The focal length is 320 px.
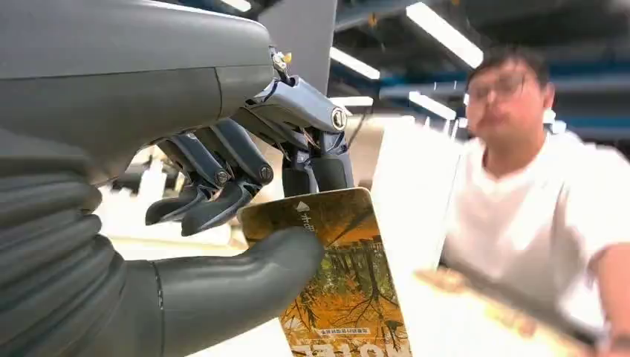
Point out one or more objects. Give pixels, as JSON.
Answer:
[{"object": "yellow card", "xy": [345, 298]}]

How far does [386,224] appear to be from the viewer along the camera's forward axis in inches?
19.75

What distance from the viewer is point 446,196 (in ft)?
1.881
